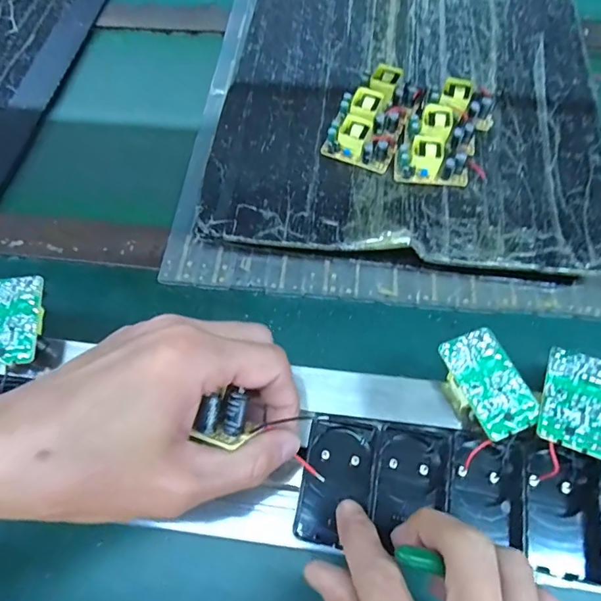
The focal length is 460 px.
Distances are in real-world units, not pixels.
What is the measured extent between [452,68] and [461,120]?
103mm

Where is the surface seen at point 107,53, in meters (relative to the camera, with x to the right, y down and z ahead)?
(-0.242, -0.310, 0.571)

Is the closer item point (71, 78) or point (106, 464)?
point (106, 464)

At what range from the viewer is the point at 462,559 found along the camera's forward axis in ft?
0.630

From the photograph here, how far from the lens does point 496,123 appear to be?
1.433 feet

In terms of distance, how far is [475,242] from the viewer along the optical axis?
37.6cm

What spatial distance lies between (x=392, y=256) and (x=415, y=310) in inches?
2.08

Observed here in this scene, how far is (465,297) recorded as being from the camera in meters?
0.391

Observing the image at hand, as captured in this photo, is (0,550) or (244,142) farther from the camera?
(244,142)

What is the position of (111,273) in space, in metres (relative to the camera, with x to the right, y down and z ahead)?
(-0.176, -0.025, 0.425)

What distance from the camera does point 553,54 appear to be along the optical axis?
0.476 m

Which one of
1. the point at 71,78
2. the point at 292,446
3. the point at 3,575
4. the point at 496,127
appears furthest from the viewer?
the point at 71,78

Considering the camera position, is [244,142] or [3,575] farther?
[244,142]

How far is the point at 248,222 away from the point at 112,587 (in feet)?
0.979

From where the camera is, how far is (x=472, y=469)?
0.290 m

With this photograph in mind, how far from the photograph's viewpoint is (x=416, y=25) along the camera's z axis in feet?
1.658

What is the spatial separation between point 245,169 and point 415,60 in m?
0.224

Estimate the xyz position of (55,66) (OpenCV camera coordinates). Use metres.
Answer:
(-0.300, -0.287, 0.558)

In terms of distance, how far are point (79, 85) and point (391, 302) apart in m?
0.466

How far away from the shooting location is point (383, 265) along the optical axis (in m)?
0.408

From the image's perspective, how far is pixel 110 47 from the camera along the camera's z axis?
572 mm

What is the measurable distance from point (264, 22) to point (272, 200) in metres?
0.255

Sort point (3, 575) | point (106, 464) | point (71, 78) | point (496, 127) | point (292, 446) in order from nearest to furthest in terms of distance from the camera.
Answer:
point (106, 464), point (292, 446), point (3, 575), point (496, 127), point (71, 78)
